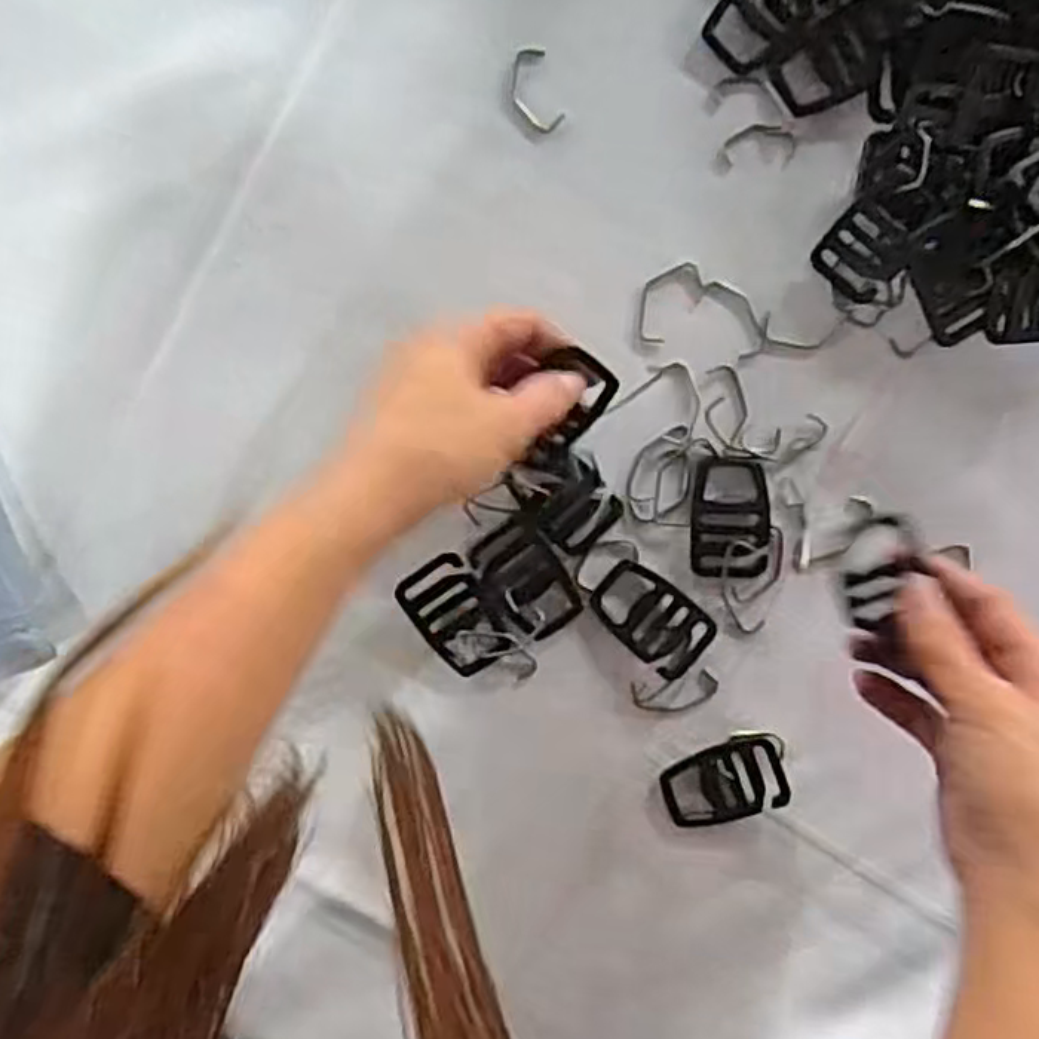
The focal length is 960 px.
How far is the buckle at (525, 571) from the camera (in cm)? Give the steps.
Edge pixels: (490, 531), (560, 630)
True span ≈ 5.5 cm
Span in the image = √((560 − 490)² + (630 − 531)²) = 121 px
Distance from the camera = focal length × true span ÷ span in the image = 960 × 5.5 ÷ 121 = 43.6 cm
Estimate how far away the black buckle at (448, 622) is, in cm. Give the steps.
Edge pixels: (421, 566), (489, 668)
True span ≈ 5.6 cm
Span in the image = √((489 − 421)² + (668 − 566)²) = 123 px
Distance from the camera = focal length × true span ÷ span in the image = 960 × 5.6 ÷ 123 = 43.7 cm
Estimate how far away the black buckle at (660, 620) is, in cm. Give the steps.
Edge pixels: (601, 579), (700, 657)
True span ≈ 5.8 cm
Span in the image = √((700 − 601)² + (657 − 579)²) = 126 px
Distance from the camera = focal length × true span ÷ span in the image = 960 × 5.8 ÷ 126 = 44.2 cm
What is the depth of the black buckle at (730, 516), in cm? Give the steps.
Edge pixels: (733, 455), (730, 578)
True span ≈ 5.6 cm
Span in the image = √((733 − 730)² + (578 − 455)²) = 123 px
Distance from the camera = focal length × true span ÷ span in the image = 960 × 5.6 ÷ 123 = 43.7 cm
